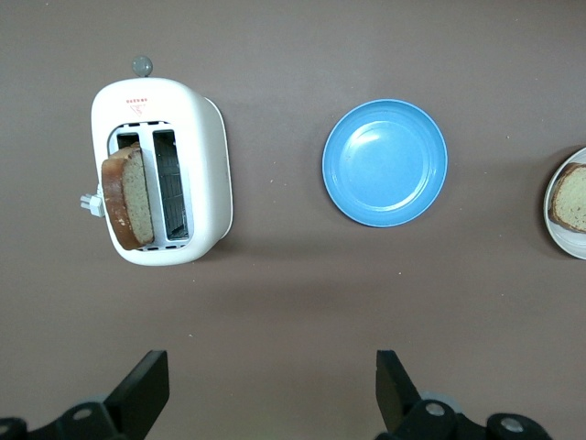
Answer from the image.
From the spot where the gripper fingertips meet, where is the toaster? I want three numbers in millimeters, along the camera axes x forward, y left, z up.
(241, 127, 176)
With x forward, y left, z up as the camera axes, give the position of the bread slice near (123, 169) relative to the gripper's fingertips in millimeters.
(188, 162, 117)
